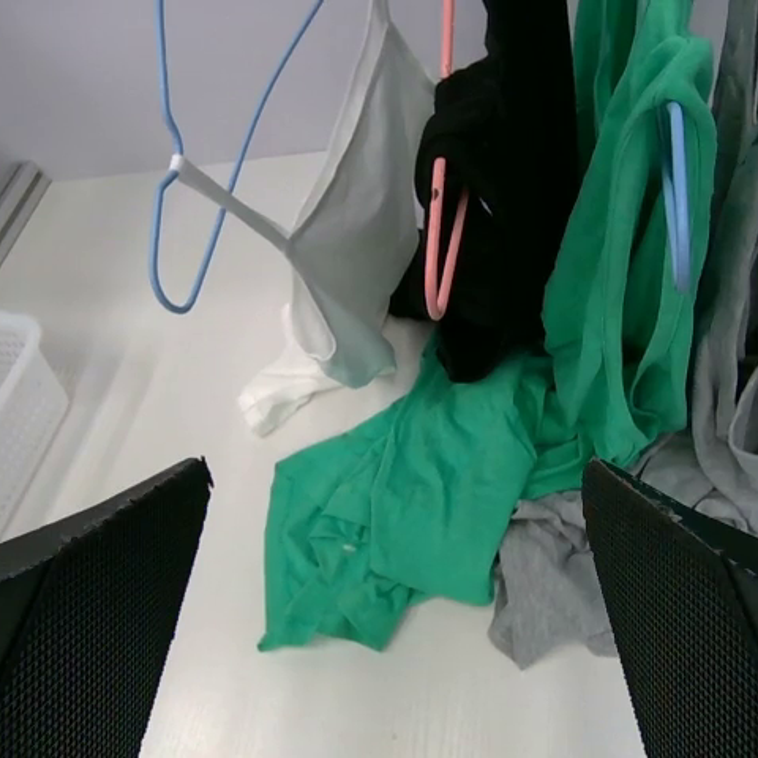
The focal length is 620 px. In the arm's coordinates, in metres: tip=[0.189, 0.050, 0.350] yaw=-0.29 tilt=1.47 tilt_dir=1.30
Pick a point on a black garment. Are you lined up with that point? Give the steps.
Black garment: pixel (502, 122)
Where the gripper would land if lowered straight down: (511, 685)
Error right in the image ≈ 0.044 m
Error up in the image ≈ 0.283 m
Image right, in the arm's axes = (cos(yaw), sin(yaw)) = (cos(-0.29), sin(-0.29)) = (0.958, -0.286)
Image up, in the arm's axes = (-sin(yaw), cos(yaw)) = (0.286, 0.958)
Move = error right × image right + error up × image up = 0.044 × (0.958, -0.286) + 0.283 × (0.286, 0.958) = (0.123, 0.259) m
New position = tip + move = (0.189, 0.050) + (0.123, 0.259) = (0.312, 0.309) m
Distance to move = √(0.123² + 0.259²) = 0.287 m
Lined up (within 0.02 m)? 0.287 ≥ 0.02, so no
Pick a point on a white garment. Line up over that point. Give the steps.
White garment: pixel (348, 248)
Where the gripper would land if lowered straight down: (511, 685)
Error right in the image ≈ -0.071 m
Error up in the image ≈ 0.250 m
Image right, in the arm's axes = (cos(yaw), sin(yaw)) = (cos(-0.29), sin(-0.29)) = (0.958, -0.286)
Image up, in the arm's axes = (-sin(yaw), cos(yaw)) = (0.286, 0.958)
Move = error right × image right + error up × image up = -0.071 × (0.958, -0.286) + 0.250 × (0.286, 0.958) = (0.003, 0.260) m
New position = tip + move = (0.189, 0.050) + (0.003, 0.260) = (0.192, 0.310) m
Distance to move = √(0.003² + 0.260²) = 0.260 m
Lined up already (within 0.02 m)? 0.260 ≥ 0.02, so no
